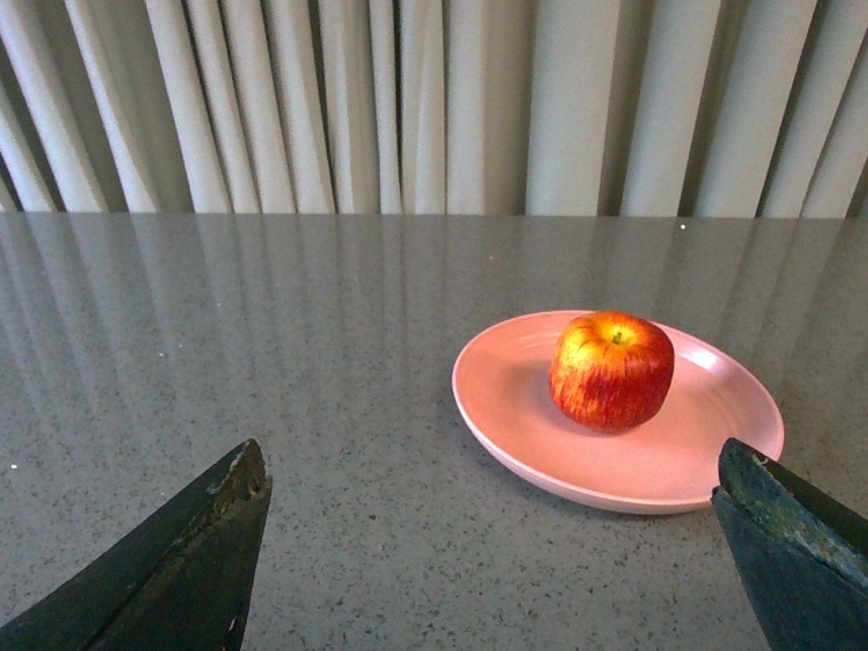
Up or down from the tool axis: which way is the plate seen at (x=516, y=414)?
down
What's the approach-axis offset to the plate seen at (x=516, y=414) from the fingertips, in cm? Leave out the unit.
19.6
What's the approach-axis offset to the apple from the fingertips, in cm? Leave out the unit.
16.6
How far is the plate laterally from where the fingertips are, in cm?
right by 4.4
